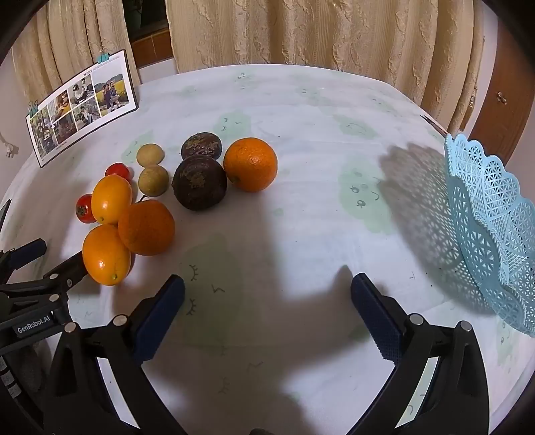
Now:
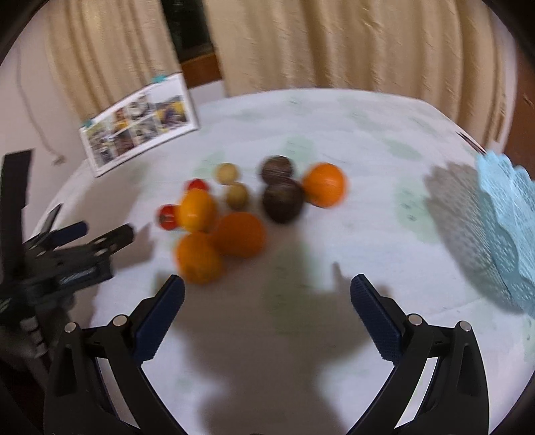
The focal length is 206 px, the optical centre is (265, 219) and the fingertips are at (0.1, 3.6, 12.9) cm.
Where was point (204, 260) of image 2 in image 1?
[110, 257]
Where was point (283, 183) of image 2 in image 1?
[199, 163]
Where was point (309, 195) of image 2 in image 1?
[230, 177]
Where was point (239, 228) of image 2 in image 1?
[142, 219]
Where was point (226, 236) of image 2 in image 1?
[129, 229]
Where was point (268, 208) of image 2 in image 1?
[178, 193]
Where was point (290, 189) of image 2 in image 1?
[205, 170]
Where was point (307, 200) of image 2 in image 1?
[229, 182]
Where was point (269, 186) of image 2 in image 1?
[184, 167]
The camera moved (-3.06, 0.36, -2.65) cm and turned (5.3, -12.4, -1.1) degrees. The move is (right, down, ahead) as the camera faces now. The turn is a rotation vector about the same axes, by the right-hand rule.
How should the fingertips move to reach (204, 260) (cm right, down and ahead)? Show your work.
Match in image 1: (110, 257)
Lens distortion: too large to triangulate
Depth ≈ 13.9 cm
Right of the camera ≈ -4.3 cm
Down from the camera ≈ 2.9 cm
From the fingertips = (right, down, depth) - fingertips = (-4.3, 2.9, 13.9) - (0.1, 3.6, 12.9) = (-4.4, -0.7, 1.0) cm
If I closed now, would that point be between the fingertips? maybe
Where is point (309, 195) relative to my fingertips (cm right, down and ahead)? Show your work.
Match in image 1: (230, 177)
Lens distortion: small
Corrected for the turn = (230, 177) rotated by (-5.3, 12.4, 1.1) degrees = (276, 197)
Parallax in x = 276 - 309 = -33 px
Pixels from centre = 276 - 265 = 11 px
Depth = (focal length × move right - pixels from centre × move ahead) / parallax = (206 × (-3.06) - 11 × (-2.65)) / (-33) = (-630.36 - (-29.15)) / (-33) = -601.21 / (-33) = 18.2 cm
Right of the camera = (x - centre x) × depth / focal length = (309 - 265) × 18.2 / 206 = 3.9 cm
Down from the camera = (y - centre y) × depth / focal length = (195 - 219) × 18.2 / 206 = -2.1 cm
From the fingertips = (right, down, depth) - fingertips = (3.9, -2.1, 18.2) - (0.1, 3.6, 12.9) = (3.8, -5.7, 5.3) cm
If I closed now, would that point be between the fingertips? no
